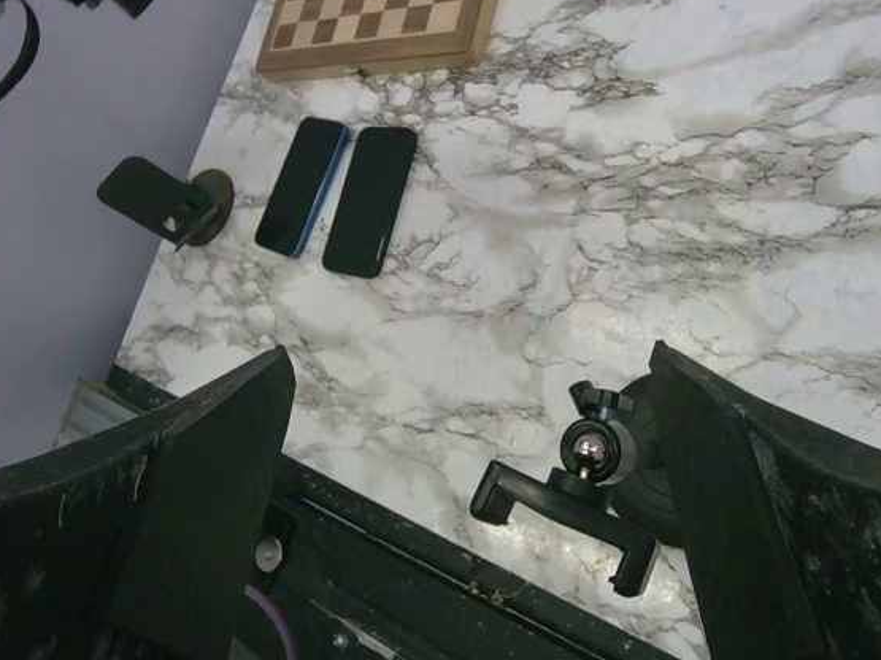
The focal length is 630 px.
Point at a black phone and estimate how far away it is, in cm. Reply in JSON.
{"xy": [383, 156], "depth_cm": 59.5}
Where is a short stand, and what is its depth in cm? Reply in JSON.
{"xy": [178, 211], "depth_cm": 65.6}
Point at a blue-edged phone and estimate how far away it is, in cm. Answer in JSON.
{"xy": [319, 143], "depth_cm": 63.7}
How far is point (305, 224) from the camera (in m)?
0.618
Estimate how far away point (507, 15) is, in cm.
57.9
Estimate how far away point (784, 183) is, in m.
0.424
